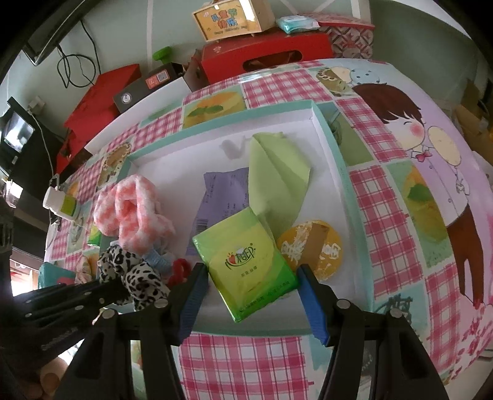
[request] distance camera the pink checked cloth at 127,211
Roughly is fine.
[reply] ~19 centimeters
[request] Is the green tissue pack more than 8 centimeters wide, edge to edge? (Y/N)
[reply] N
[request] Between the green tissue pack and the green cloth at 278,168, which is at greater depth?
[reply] the green cloth
